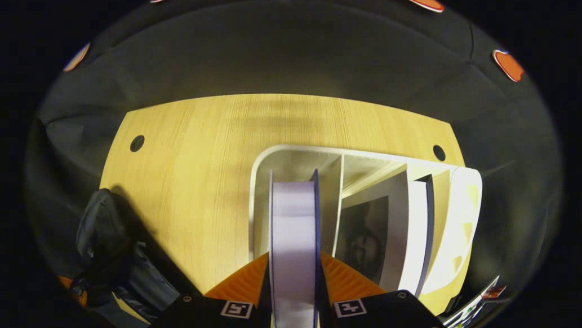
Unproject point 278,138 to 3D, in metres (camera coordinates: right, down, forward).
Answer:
(-0.026, -0.061, 0.373)

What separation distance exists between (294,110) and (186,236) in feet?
1.263

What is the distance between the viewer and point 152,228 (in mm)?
289

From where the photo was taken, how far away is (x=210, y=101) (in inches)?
16.38

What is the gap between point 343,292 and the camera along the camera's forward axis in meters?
0.074

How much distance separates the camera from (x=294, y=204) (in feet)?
0.446

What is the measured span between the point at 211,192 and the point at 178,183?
8.7 centimetres

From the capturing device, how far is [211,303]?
0.186ft

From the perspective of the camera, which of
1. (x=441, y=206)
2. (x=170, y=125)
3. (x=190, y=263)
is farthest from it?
(x=170, y=125)

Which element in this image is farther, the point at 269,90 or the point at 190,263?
the point at 269,90

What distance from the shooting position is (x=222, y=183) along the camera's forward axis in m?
0.339

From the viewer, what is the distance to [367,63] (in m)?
0.270

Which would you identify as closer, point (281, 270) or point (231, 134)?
point (281, 270)

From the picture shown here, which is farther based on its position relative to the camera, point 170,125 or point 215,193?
point 170,125

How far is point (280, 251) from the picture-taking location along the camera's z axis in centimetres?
11.8

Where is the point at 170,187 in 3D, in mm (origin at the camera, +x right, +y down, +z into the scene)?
(-260, 51, 330)

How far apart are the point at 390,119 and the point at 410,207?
0.378 m

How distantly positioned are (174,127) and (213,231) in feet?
0.998

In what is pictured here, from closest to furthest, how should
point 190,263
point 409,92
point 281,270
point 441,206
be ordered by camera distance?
point 281,270, point 441,206, point 190,263, point 409,92

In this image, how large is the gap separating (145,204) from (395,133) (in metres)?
0.620

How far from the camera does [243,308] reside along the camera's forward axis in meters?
0.057

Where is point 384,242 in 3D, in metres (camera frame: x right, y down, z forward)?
(0.081, 0.074, 0.127)

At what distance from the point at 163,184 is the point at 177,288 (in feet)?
0.821
